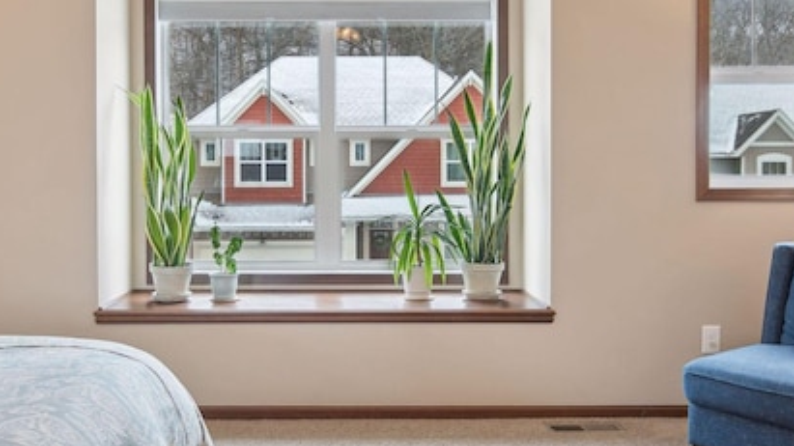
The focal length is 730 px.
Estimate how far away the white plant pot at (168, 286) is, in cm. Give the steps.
Opposite edges: (151, 274), (192, 274)
Physical size: about 18.7 cm
Apparent size = 192 - 151 = 41 px
Distance from the camera = focal length * physical size / apparent size = 730 * 18.7 / 41 = 333.0 cm
